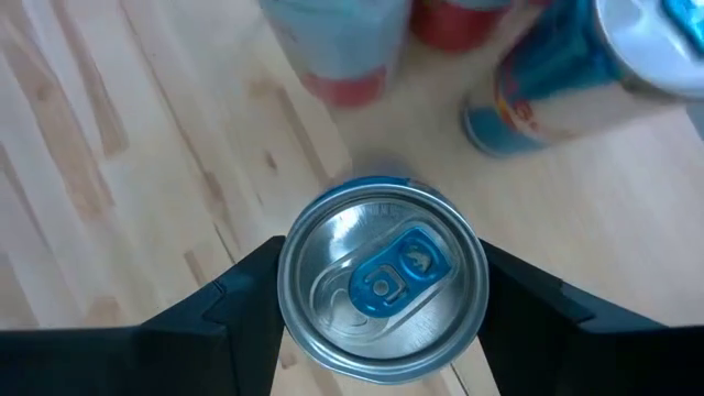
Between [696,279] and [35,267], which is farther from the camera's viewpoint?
[35,267]

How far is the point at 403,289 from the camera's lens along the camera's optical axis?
84 mm

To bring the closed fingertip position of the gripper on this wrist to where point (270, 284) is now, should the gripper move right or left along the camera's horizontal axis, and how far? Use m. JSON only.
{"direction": "left", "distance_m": 0.028}

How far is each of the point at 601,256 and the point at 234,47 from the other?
38.2cm

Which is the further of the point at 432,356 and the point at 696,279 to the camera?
the point at 696,279

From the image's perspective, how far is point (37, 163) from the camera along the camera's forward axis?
0.39m

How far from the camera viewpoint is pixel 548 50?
4.44 inches

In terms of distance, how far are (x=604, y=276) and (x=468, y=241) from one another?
191 millimetres

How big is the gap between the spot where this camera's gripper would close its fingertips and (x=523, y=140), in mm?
102

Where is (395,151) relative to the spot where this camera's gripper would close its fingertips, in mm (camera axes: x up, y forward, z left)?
(48, 119, -18)

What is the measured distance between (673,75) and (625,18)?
0.74 inches

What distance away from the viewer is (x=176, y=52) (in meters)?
0.39

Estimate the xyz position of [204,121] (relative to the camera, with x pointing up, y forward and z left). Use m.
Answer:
(0.082, 0.385, 0.157)

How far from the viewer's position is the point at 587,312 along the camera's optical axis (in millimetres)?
62

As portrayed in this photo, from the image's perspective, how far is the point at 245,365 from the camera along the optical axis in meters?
0.07

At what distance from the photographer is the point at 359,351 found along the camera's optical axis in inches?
3.35

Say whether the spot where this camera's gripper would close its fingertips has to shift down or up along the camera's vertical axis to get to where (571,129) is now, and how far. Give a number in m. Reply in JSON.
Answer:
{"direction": "up", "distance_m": 0.043}

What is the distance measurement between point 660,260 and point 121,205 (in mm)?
471

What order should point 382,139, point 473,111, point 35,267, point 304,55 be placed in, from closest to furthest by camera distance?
1. point 304,55
2. point 473,111
3. point 382,139
4. point 35,267

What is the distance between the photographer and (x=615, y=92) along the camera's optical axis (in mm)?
99

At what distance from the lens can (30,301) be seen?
385mm

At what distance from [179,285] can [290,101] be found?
0.751 ft

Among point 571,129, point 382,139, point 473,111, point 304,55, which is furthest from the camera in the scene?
point 382,139

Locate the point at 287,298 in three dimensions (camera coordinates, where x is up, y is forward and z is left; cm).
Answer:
(-2.4, 8.5, 1.5)

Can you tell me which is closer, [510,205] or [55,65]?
[510,205]

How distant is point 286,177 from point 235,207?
0.06m

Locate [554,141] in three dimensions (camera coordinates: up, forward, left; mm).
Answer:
(23, 149, -86)
